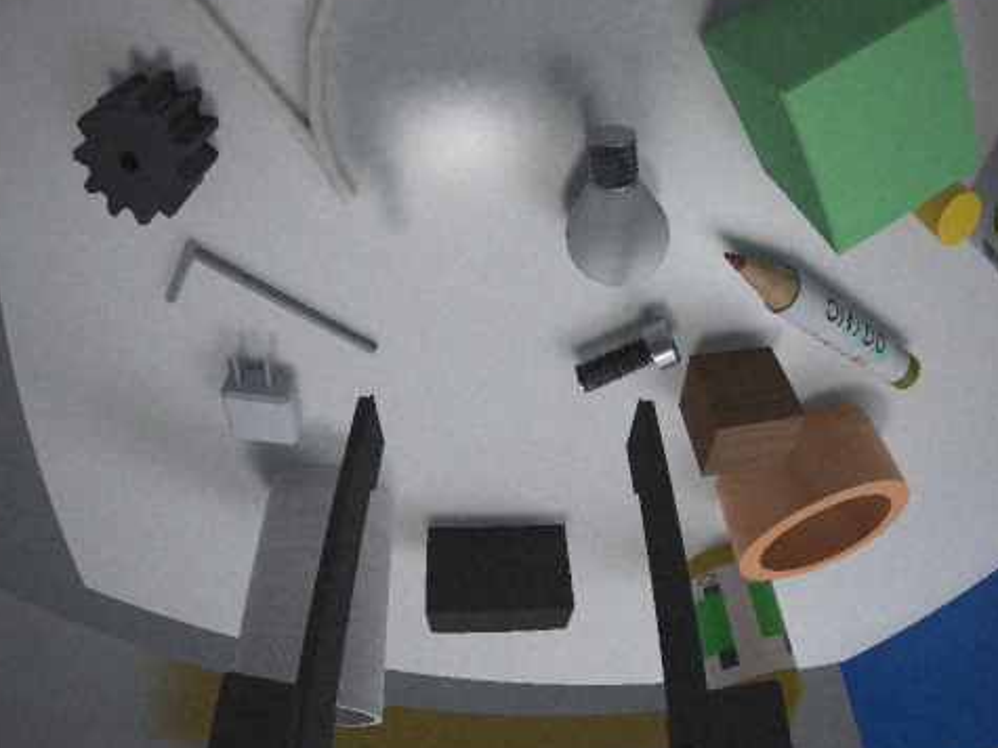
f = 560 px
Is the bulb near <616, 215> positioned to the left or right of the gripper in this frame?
right
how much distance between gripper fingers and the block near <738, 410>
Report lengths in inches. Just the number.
4.2
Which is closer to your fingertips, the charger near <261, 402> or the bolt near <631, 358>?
bolt
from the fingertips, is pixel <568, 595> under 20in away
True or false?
True.
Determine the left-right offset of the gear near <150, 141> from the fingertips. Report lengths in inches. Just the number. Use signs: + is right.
-3.8
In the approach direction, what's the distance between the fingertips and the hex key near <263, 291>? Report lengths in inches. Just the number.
2.3
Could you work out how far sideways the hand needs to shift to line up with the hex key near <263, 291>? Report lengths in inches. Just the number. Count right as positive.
-3.3
